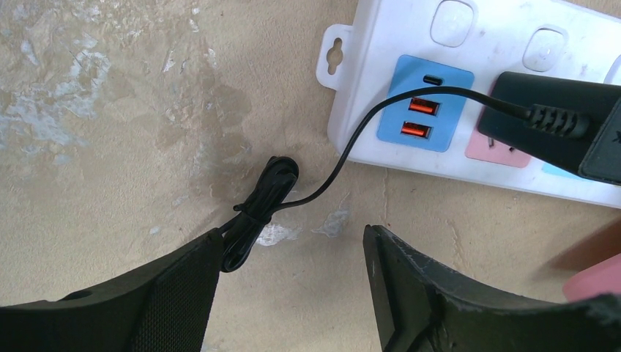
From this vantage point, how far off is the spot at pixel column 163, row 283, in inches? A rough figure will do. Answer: Approx. 3 inches.
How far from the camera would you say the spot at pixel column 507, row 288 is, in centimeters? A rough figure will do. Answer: Approx. 22 centimeters.
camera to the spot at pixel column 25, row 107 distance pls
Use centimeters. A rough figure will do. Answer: Approx. 14 centimeters.
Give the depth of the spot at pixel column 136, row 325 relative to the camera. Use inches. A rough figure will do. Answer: Approx. 3 inches.
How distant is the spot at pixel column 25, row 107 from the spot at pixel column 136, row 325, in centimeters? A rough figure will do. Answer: Approx. 12 centimeters.
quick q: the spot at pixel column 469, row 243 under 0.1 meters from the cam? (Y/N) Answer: N.
